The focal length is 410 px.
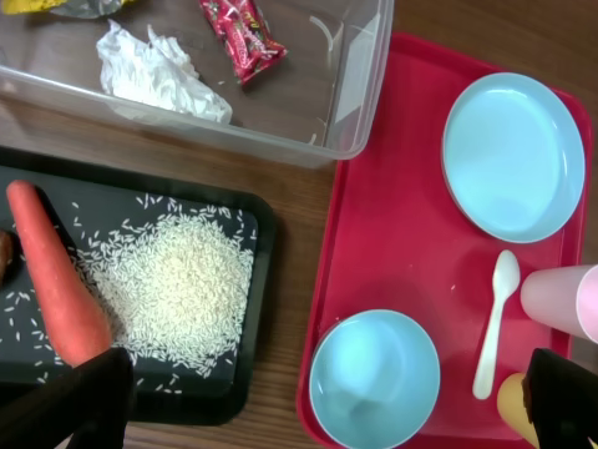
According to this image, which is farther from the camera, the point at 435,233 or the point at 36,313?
the point at 435,233

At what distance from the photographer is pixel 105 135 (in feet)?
1.175

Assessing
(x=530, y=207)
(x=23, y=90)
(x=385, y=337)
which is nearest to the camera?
(x=23, y=90)

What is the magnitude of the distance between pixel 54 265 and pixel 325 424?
0.249 meters

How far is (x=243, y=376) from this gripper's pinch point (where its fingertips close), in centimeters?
27.1

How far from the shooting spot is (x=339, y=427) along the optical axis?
1.133ft

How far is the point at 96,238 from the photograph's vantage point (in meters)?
0.347

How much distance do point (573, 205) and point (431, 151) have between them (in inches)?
6.91

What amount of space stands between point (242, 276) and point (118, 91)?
0.597 feet

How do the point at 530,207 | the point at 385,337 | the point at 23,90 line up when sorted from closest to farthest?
the point at 23,90
the point at 385,337
the point at 530,207

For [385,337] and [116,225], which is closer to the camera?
[116,225]

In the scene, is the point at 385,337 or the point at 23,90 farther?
the point at 385,337

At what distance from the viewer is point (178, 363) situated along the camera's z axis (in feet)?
1.153

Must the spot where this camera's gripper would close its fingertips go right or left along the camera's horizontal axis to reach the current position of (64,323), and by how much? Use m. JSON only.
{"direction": "left", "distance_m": 0.176}

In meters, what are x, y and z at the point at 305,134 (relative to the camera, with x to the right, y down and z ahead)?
(0.007, -0.087, 0.391)

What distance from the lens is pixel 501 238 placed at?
403mm

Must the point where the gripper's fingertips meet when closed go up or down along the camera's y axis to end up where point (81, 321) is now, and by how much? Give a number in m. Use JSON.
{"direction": "down", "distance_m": 0.037}

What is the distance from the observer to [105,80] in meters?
0.345

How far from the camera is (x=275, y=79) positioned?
38.9cm

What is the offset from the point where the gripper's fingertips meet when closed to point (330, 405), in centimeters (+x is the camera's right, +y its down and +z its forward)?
(2.2, 13.0, 26.8)

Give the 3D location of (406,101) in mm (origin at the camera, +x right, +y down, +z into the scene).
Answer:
(113, -128, 415)

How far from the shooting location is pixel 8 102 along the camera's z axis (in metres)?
0.345

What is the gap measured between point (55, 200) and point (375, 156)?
285 mm

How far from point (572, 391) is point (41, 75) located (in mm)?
411

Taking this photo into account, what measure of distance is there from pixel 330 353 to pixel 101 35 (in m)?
0.345

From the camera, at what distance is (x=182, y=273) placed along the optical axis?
0.357 meters

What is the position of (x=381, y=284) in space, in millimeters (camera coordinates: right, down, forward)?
(82, 60, 394)
